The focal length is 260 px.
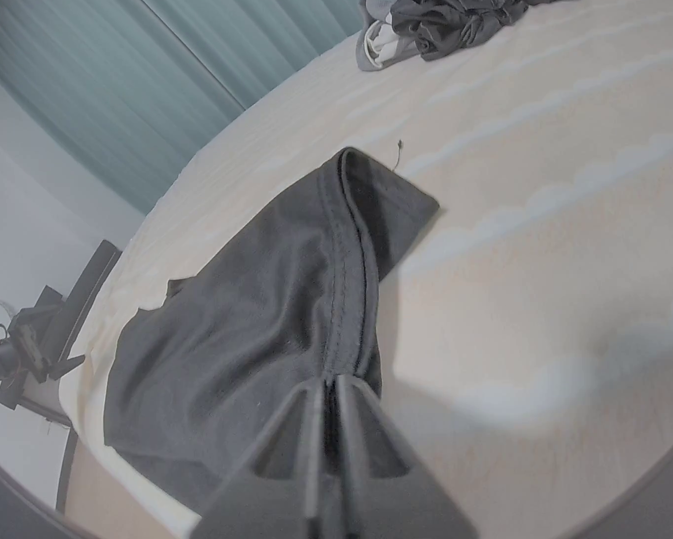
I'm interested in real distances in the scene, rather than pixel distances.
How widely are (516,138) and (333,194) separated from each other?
0.396ft

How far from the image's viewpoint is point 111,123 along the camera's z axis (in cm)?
137.4

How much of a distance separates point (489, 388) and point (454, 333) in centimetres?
2.6

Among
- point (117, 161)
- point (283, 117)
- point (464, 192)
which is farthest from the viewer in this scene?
point (117, 161)

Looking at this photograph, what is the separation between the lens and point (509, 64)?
6.49 inches

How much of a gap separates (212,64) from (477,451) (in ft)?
6.159

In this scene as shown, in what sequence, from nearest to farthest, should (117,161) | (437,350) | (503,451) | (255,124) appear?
(503,451), (437,350), (255,124), (117,161)

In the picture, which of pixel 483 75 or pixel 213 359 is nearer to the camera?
pixel 213 359

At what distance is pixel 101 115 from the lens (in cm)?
130.6

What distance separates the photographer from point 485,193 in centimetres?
12.5

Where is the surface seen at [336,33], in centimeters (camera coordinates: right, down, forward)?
(1.3, -128.4, 107.6)

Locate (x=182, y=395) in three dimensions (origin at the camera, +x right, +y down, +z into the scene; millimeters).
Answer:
(-98, 84, 143)

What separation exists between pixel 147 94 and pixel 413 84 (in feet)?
6.486

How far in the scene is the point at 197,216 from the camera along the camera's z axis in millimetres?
410

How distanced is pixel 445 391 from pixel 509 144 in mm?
143

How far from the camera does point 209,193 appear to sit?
457 mm

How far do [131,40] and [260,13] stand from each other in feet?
2.904

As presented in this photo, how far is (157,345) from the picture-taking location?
0.609ft

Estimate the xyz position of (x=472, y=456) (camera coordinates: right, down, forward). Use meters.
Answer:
(0.047, 0.065, 0.073)

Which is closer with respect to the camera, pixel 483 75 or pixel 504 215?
pixel 504 215

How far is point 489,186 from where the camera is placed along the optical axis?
0.125m

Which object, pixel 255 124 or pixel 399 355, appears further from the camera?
pixel 255 124

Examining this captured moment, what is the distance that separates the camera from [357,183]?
0.445 ft
